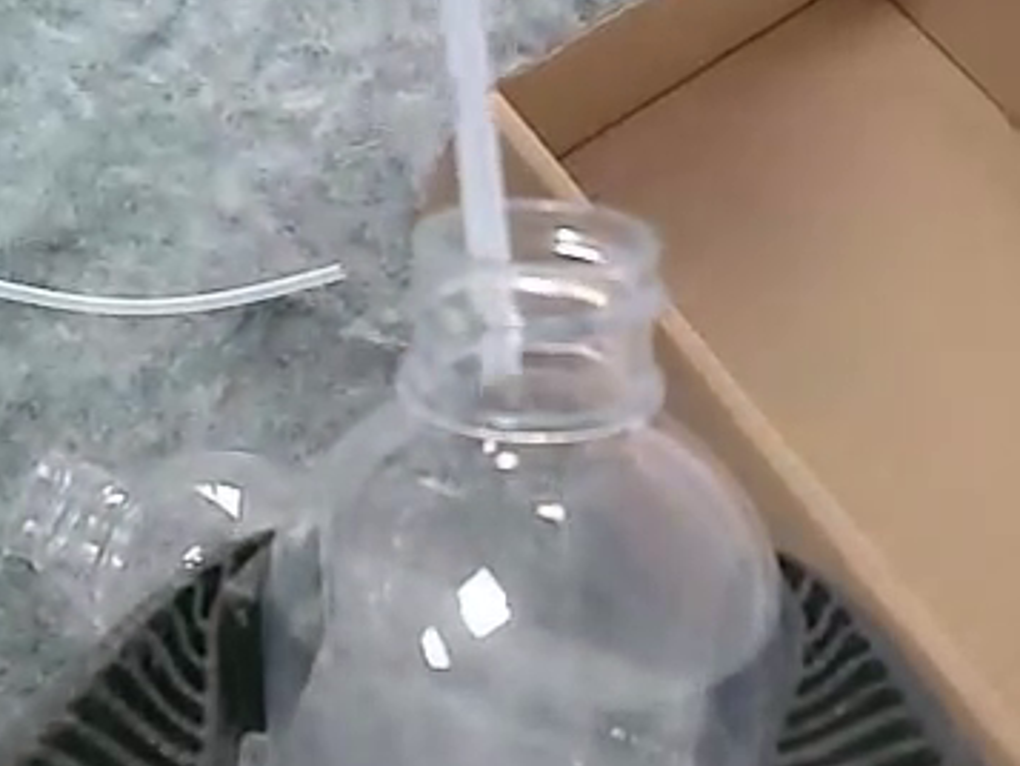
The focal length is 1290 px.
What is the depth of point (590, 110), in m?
0.275
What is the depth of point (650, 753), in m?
0.110
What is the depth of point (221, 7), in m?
0.279
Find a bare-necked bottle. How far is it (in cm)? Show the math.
Location: (524, 601)
Edge pixels: (267, 620), (778, 620)
Size in pixels = 778 - 267 = 511 px
Actual size ≈ 4.7 cm
Distance = focal length · actual size / size in pixels = 1290 · 4.7 / 511 = 11.9 cm
